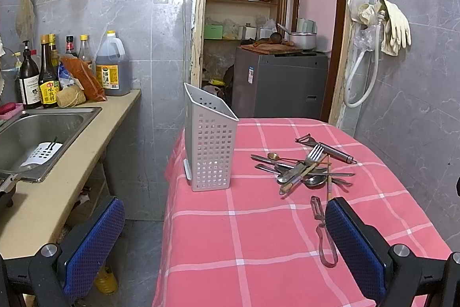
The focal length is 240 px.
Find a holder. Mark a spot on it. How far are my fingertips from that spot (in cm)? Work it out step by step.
Where the fingertips would meet: at (225, 192), depth ~ 13.1 cm
Holder: at (210, 142), depth ~ 38.6 cm
Forward = object depth - fingertip depth = 38.6 - 13.1 = 25.5 cm
Right of the fingertips ~ -2.5 cm
Down from the fingertips ~ -1.3 cm
Distance = sqrt(forward**2 + right**2 + down**2) = sqrt(25.5**2 + (-2.5)**2 + (-1.3)**2) = 25.7 cm
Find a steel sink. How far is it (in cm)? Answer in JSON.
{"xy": [28, 138], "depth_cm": 65.2}
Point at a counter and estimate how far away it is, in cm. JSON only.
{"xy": [44, 209], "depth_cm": 30.4}
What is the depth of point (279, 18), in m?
2.03
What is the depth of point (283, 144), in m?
0.60
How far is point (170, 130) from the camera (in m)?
1.05
